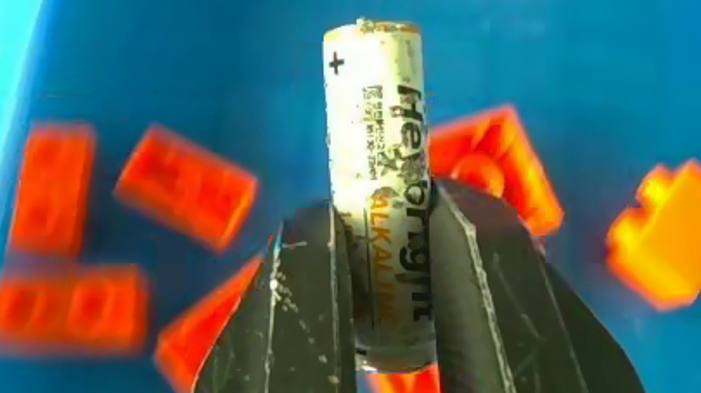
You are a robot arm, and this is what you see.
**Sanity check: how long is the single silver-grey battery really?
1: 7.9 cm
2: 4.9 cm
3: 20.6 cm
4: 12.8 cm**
2: 4.9 cm

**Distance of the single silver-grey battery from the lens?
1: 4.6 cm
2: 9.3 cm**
2: 9.3 cm

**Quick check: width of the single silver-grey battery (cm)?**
1.4 cm.

